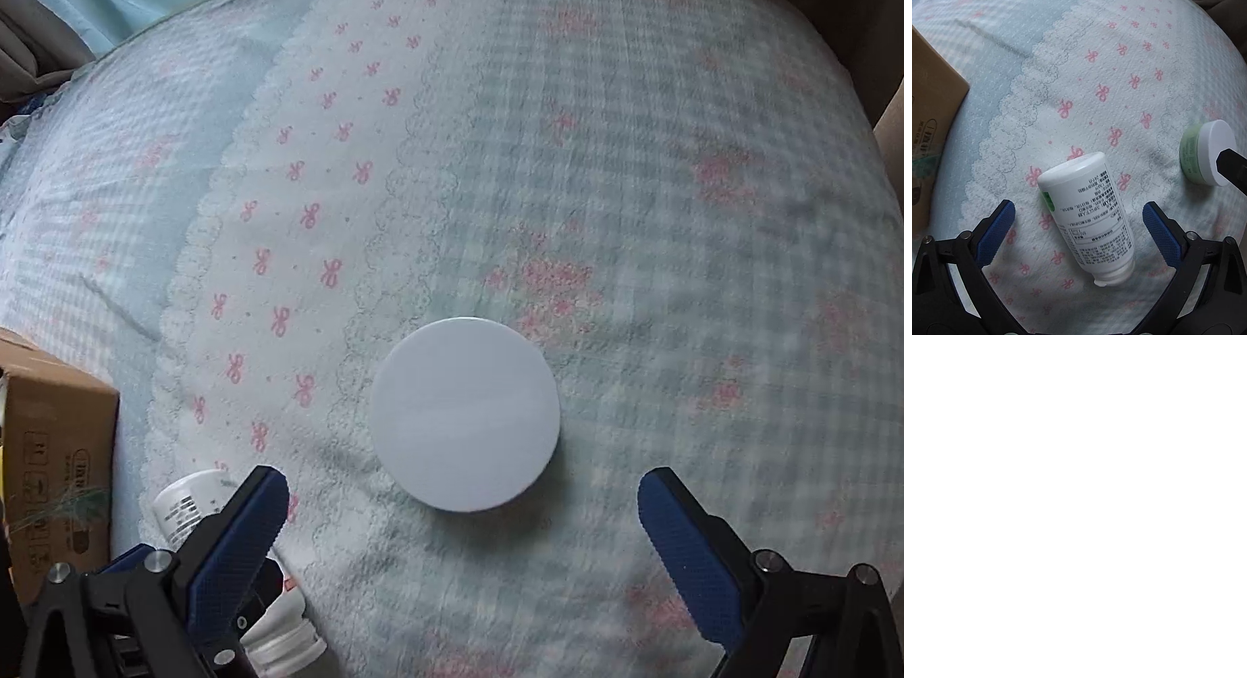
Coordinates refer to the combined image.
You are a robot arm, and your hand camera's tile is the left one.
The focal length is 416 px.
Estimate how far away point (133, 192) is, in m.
0.25
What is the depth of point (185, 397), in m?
0.21
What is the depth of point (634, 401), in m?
0.17
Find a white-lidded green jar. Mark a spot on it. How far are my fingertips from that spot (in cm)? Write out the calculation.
Where the fingertips would meet: pixel (465, 469), depth ≈ 12.9 cm
White-lidded green jar: pixel (466, 413), depth ≈ 14.0 cm
Forward = object depth - fingertip depth = 14.0 - 12.9 = 1.1 cm
Right of the fingertips ≈ 0.0 cm
Down from the fingertips ≈ -1.7 cm
Total distance = √(forward² + right² + down²) = √(1.1² + 0.0² + (-1.7)²) = 2.0 cm
